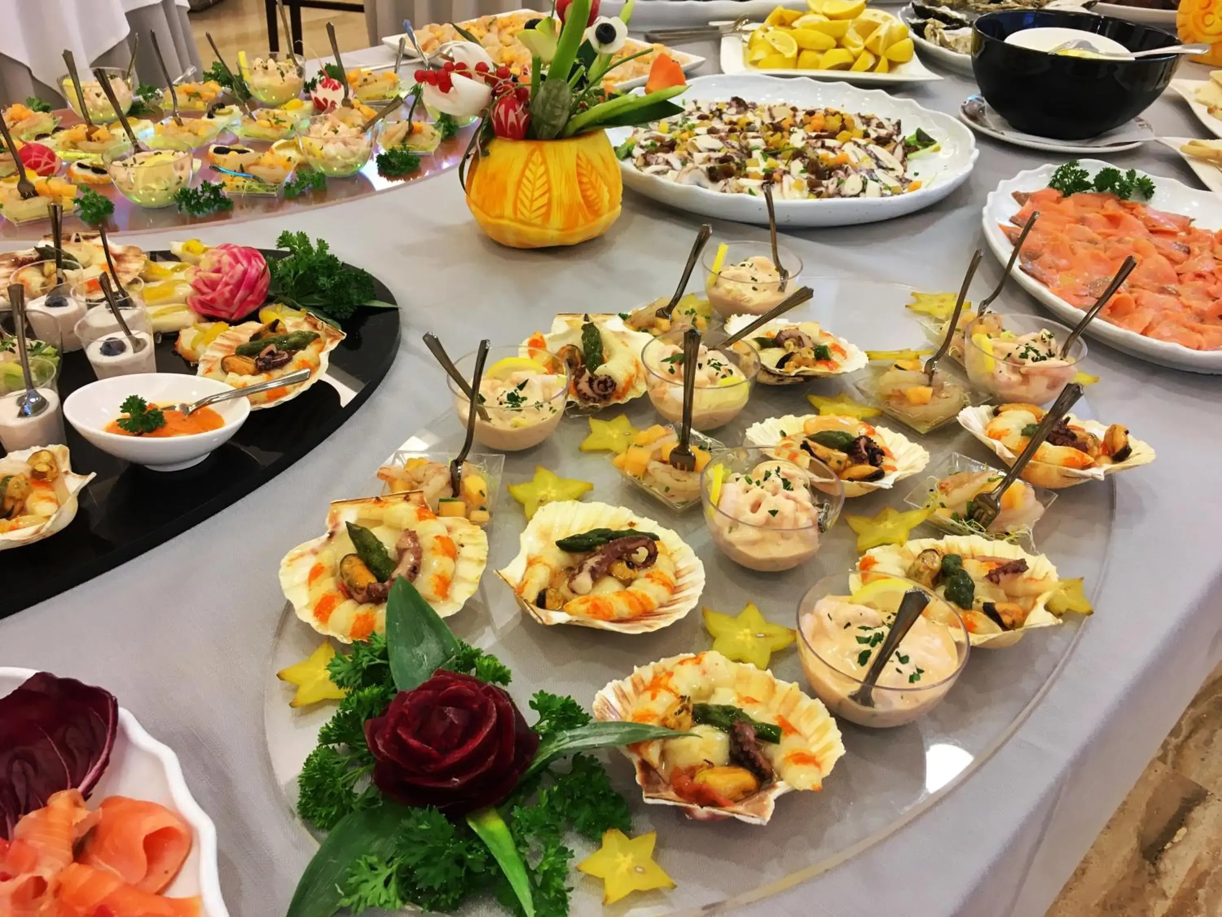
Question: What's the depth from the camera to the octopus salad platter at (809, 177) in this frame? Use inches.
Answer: 43.4 in

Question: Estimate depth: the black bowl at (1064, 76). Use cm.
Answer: 117.8 cm

